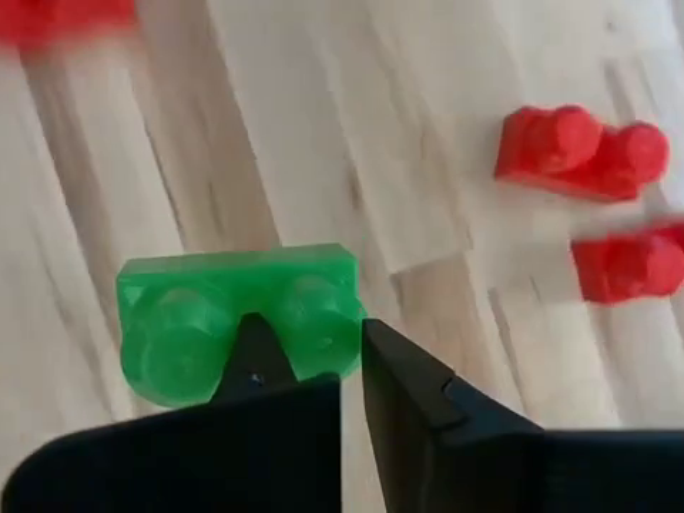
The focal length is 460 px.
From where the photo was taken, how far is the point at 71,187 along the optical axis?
20.3cm

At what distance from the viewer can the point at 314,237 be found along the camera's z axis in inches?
8.54

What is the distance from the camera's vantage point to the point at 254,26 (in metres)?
0.21

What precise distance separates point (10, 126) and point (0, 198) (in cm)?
3.3

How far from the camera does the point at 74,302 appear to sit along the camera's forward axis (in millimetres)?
203

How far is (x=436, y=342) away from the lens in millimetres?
224

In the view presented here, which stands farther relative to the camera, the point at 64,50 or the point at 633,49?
the point at 633,49

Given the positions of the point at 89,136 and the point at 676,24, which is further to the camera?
the point at 676,24

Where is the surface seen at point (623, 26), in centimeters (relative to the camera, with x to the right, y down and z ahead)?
(14.2, -11.6, 23.6)

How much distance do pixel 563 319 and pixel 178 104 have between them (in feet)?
0.70

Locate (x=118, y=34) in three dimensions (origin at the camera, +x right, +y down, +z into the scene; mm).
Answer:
(-102, -101, 206)

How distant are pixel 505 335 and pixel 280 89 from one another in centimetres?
16.0

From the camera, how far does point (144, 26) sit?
0.680 feet

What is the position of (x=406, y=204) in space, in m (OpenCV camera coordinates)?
(0.031, -0.025, 0.222)

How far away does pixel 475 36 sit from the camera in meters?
0.23

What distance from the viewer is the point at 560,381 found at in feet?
0.76

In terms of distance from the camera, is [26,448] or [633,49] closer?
[26,448]

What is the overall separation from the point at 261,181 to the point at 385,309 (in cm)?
8.4

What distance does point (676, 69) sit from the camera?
0.24 metres

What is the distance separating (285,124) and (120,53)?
0.08m

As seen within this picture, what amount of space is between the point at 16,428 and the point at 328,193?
6.98 inches
